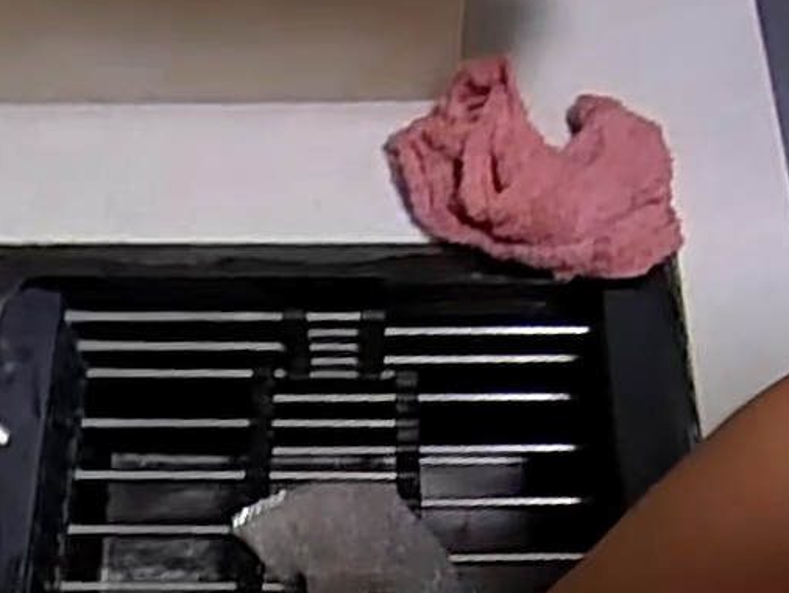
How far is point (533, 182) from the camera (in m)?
0.656
